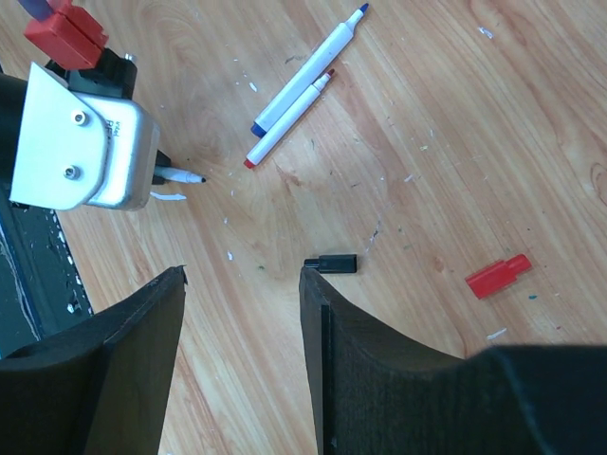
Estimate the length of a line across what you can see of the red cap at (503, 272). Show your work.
Physical size ≈ 3.4 cm
Endpoints: (472, 289), (528, 259)
Size in the image = √((528 − 472)² + (289 − 259)²) = 64 px
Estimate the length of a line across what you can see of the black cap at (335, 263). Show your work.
Physical size ≈ 3.5 cm
Endpoints: (303, 263), (357, 263)
Size in the image = 357 − 303 = 54 px
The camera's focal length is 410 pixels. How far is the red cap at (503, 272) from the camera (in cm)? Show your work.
Distance from the camera = focal length × physical size ÷ size in the image = 410 × 3.4 ÷ 64 = 21.8 cm
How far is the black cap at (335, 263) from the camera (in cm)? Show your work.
Distance from the camera = focal length × physical size ÷ size in the image = 410 × 3.5 ÷ 54 = 26.6 cm
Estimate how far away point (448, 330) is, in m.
0.246
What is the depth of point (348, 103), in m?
0.273
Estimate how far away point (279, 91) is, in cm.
29.1
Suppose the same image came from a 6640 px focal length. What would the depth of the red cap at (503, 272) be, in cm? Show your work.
Distance from the camera = focal length × physical size ÷ size in the image = 6640 × 3.4 ÷ 64 = 352.8 cm
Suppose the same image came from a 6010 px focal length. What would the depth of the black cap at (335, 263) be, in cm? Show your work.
Distance from the camera = focal length × physical size ÷ size in the image = 6010 × 3.5 ÷ 54 = 389.5 cm
